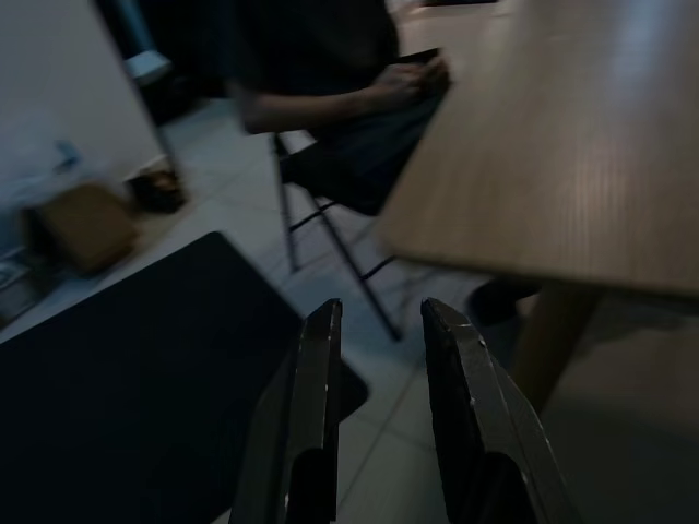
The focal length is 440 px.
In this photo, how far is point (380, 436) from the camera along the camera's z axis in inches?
34.70

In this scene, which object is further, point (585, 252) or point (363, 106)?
point (363, 106)

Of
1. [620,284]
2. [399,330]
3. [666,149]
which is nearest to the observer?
[620,284]

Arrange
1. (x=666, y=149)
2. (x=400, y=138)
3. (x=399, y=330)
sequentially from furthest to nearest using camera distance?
1. (x=399, y=330)
2. (x=400, y=138)
3. (x=666, y=149)

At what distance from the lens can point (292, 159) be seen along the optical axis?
97.1 centimetres

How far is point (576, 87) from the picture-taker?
35.5 cm

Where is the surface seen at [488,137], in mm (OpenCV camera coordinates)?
(100, -92, 318)

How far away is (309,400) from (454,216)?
0.649ft

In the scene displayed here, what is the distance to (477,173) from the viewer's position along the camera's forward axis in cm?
28.3

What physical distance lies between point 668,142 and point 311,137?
0.720 meters

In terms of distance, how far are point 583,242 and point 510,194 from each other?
0.182 feet

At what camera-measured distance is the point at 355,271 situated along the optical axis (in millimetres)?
1008

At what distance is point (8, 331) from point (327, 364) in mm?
1639

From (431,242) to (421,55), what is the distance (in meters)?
0.742

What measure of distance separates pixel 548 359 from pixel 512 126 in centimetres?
21.8

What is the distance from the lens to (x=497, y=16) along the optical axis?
56.6 centimetres

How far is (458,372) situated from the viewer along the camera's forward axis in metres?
0.078

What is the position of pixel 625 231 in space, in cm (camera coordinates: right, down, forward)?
(13.6, -1.6, 21.7)

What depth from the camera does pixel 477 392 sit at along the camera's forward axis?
72 mm

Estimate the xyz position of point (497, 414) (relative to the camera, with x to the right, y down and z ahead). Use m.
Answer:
(0.023, 0.024, 0.069)

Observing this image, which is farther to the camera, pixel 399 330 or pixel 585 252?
pixel 399 330

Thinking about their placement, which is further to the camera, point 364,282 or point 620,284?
point 364,282

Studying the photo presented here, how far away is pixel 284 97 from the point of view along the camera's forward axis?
2.676 feet
